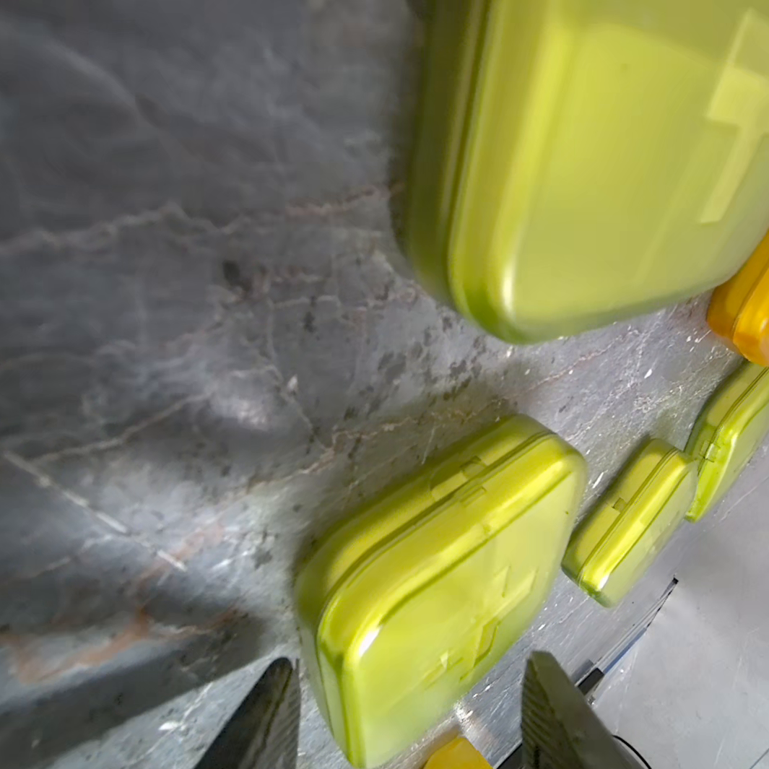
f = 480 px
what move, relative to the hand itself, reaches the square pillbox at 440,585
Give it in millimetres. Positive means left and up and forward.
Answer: [-5, 21, 5]
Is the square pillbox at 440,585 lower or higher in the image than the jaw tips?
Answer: higher
